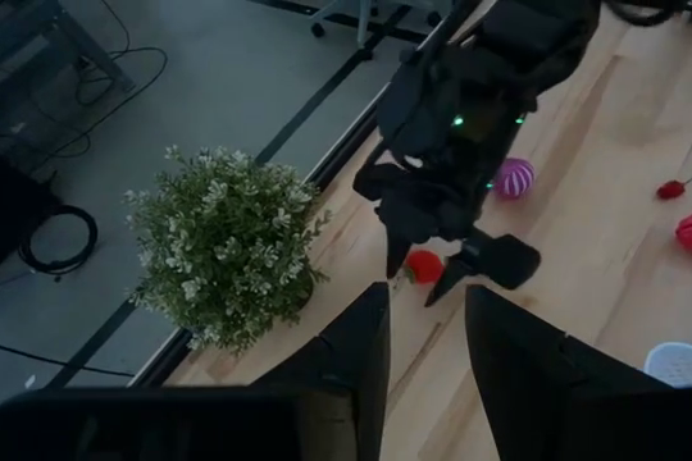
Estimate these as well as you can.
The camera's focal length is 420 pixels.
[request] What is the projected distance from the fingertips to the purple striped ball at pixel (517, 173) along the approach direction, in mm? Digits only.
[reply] 381
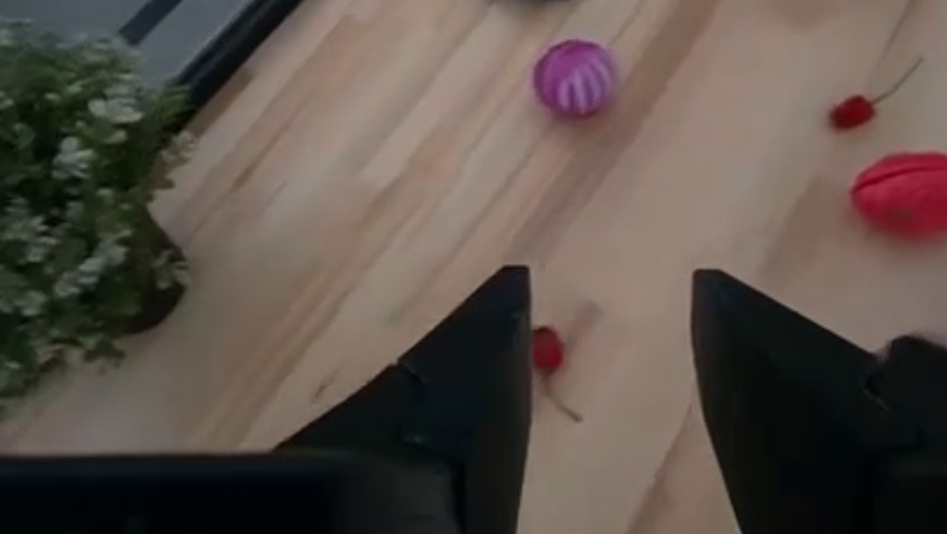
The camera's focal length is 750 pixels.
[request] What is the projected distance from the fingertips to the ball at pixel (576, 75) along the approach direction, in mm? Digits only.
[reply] 362
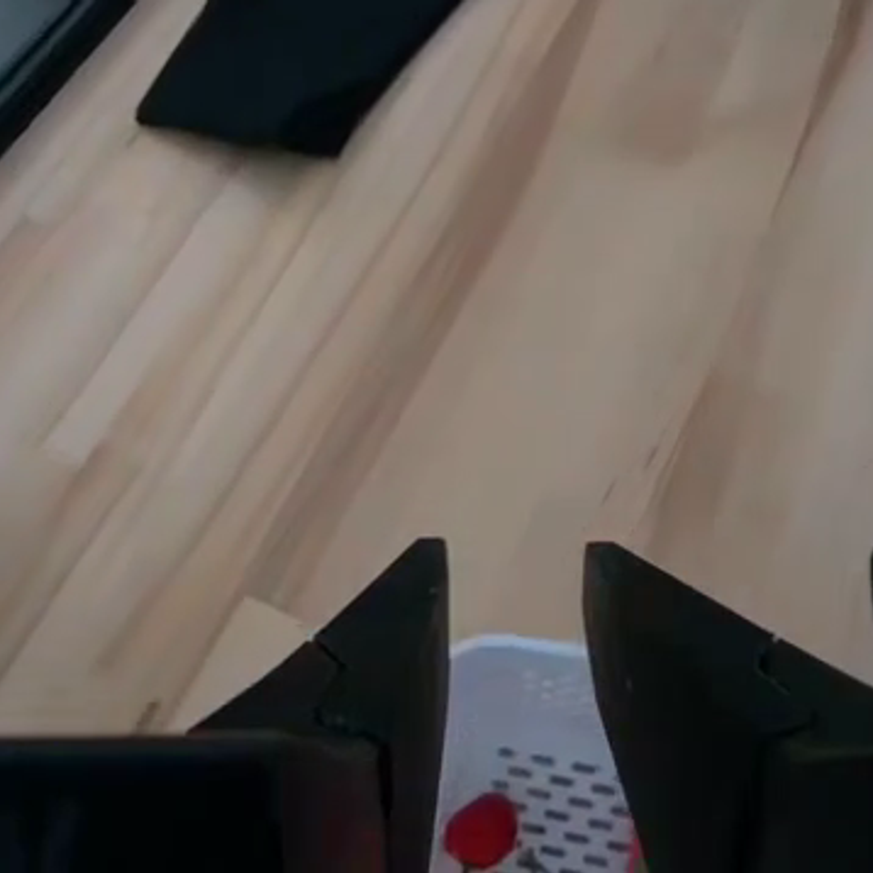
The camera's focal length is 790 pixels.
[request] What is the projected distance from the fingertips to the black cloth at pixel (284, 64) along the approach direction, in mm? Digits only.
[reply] 358
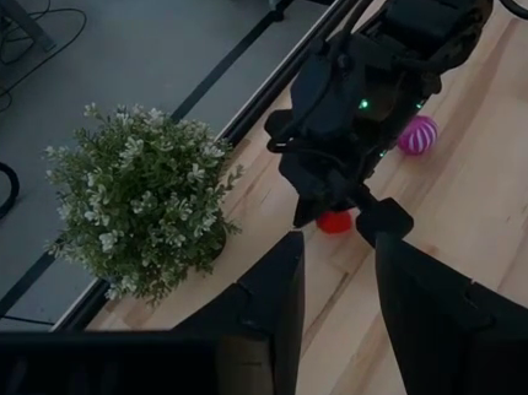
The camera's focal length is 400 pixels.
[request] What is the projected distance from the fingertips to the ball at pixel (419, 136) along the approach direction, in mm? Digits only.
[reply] 379
